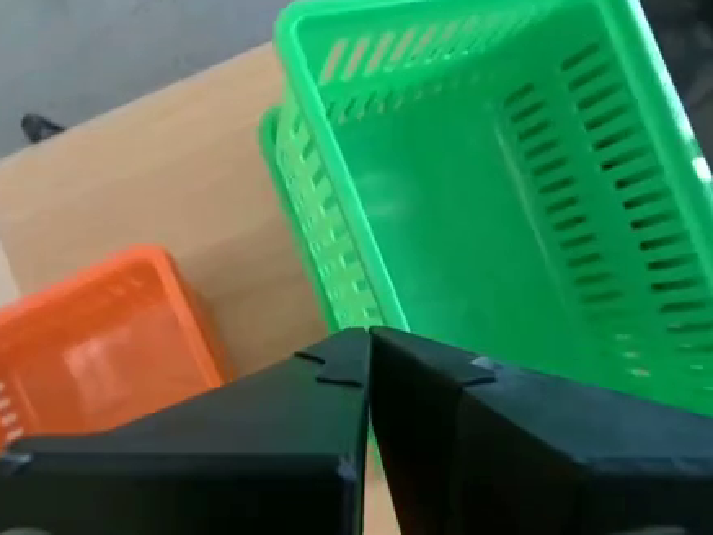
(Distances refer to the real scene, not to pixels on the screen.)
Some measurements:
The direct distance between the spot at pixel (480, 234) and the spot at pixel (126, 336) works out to 6.0 inches.
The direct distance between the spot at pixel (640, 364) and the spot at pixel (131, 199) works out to 8.5 inches.
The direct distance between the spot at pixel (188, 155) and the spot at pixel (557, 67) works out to 6.0 inches.
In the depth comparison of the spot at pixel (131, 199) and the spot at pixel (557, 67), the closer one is the spot at pixel (557, 67).
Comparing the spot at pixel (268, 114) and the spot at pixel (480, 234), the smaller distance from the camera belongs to the spot at pixel (268, 114).
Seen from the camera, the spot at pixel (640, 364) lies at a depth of 7.9 inches.
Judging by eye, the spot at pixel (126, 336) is 8.6 inches from the camera.
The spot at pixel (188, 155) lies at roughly 9.1 inches from the camera.
